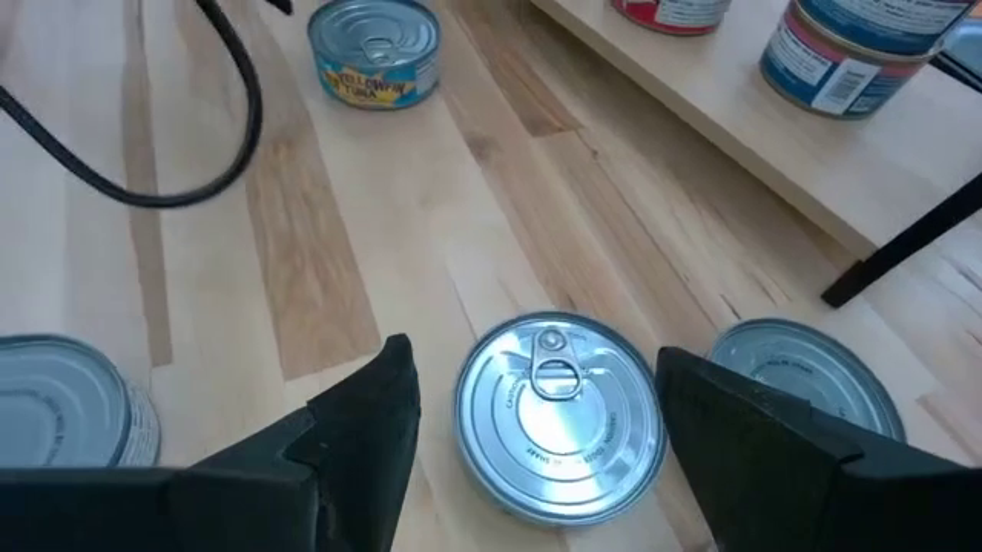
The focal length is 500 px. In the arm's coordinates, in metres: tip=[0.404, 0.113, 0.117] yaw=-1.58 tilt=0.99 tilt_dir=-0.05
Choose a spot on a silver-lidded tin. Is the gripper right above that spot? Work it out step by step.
Silver-lidded tin: at (560, 407)
Spot straight below the gripper: (512, 471)
Offset right in the image ≈ 0.020 m
Offset up in the image ≈ 0.026 m
Image right, in the arm's axes = (cos(yaw), sin(yaw)) = (cos(-1.58), sin(-1.58)) = (-0.009, -1.000)
Image up, in the arm's axes = (-sin(yaw), cos(yaw)) = (1.000, -0.009)
Move = offset right × image right + offset up × image up = 0.020 × (-0.009, -1.000) + 0.026 × (1.000, -0.009) = (0.026, -0.020) m
Goal = tip + move = (0.404, 0.113) + (0.026, -0.020) = (0.430, 0.093) m
Distance to move = √(0.026² + (-0.020)²) = 0.033 m
Lined up (within 0.02 m)? 0.033 ≥ 0.02, so no
